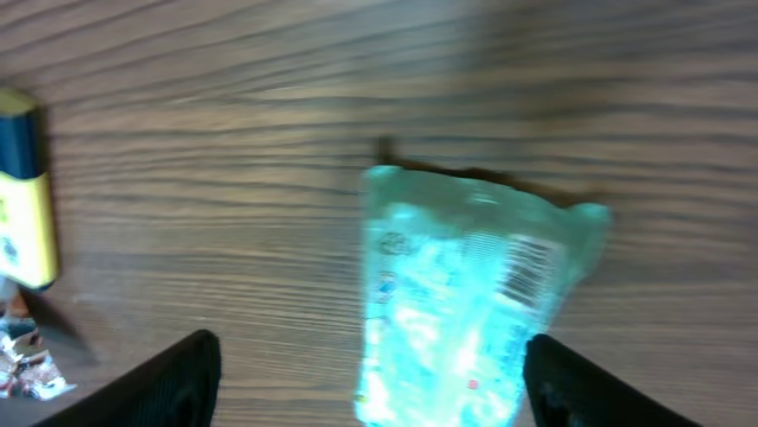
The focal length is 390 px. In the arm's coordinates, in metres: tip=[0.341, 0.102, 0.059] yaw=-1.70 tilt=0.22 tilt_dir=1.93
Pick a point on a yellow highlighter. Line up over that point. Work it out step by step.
Yellow highlighter: at (27, 233)
Spot straight below the gripper: (402, 242)
Error right in the image ≈ -0.188 m
Error up in the image ≈ -0.027 m (measured in the arm's xy plane; from this camera angle, the point appears above the landing spot)
Image right, in the arm's axes = (cos(yaw), sin(yaw)) = (cos(-1.70), sin(-1.70)) = (-0.129, -0.992)
Image up, in the arm's axes = (-sin(yaw), cos(yaw)) = (0.992, -0.129)
Move = error right × image right + error up × image up = -0.188 × (-0.129, -0.992) + (-0.027) × (0.992, -0.129) = (-0.003, 0.190) m
Goal = tip + move = (0.341, 0.102) + (-0.003, 0.190) = (0.338, 0.292) m
Length of the move = √((-0.003)² + 0.190²) = 0.190 m
Lined up before moving (within 0.02 m)? 0.190 ≥ 0.02, so no
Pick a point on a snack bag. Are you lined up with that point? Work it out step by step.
Snack bag: at (480, 254)
Spot straight below the gripper: (402, 242)
Error right in the image ≈ 0.026 m
Error up in the image ≈ -0.001 m
Image right, in the arm's axes = (cos(yaw), sin(yaw)) = (cos(-1.70), sin(-1.70)) = (-0.129, -0.992)
Image up, in the arm's axes = (-sin(yaw), cos(yaw)) = (0.992, -0.129)
Move = error right × image right + error up × image up = 0.026 × (-0.129, -0.992) + (-0.001) × (0.992, -0.129) = (-0.004, -0.026) m
Goal = tip + move = (0.341, 0.102) + (-0.004, -0.026) = (0.337, 0.076) m
Length of the move = √((-0.004)² + (-0.026)²) = 0.026 m
Lined up (within 0.02 m)? 0.026 ≥ 0.02, so no
